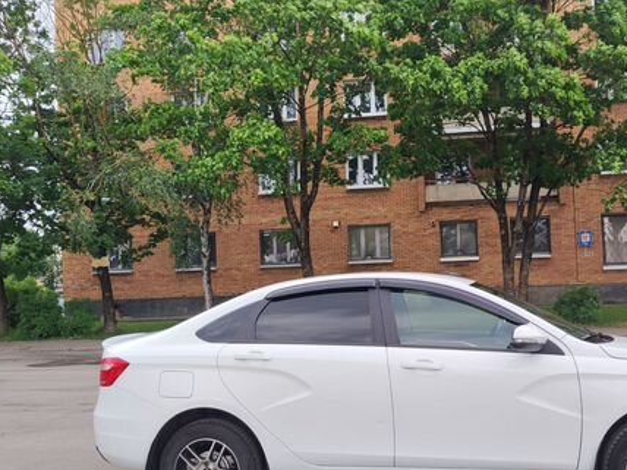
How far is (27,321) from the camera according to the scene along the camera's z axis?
25.1 metres

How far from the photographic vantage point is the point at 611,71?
17780 mm

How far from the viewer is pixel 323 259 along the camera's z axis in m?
31.1

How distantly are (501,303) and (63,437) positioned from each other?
528 cm

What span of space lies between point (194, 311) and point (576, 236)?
50.2 feet

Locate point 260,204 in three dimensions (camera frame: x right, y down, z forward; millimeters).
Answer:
(-2139, -1217, 31402)

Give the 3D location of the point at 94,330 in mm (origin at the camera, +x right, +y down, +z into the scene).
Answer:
(-7027, 3067, 25027)

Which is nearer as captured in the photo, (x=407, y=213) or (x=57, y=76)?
(x=57, y=76)

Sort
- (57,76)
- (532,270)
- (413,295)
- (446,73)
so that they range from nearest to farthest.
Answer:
(413,295), (446,73), (57,76), (532,270)

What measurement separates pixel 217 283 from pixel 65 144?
9663 millimetres

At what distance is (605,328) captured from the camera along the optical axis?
21.2 metres

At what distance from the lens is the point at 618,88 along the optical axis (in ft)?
58.6

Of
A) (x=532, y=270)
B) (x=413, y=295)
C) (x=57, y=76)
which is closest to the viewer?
(x=413, y=295)

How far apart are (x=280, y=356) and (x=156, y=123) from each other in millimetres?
15978

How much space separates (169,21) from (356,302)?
51.1ft

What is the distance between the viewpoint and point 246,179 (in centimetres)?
2280

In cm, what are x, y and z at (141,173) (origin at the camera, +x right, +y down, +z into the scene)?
(-455, -162, 2084)

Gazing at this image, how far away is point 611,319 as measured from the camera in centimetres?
2254

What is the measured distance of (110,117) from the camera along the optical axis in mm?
23455

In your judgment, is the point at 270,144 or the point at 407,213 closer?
the point at 270,144

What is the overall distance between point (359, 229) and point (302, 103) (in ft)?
38.2

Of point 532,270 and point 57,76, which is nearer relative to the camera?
point 57,76

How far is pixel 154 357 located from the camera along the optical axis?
17.4 feet
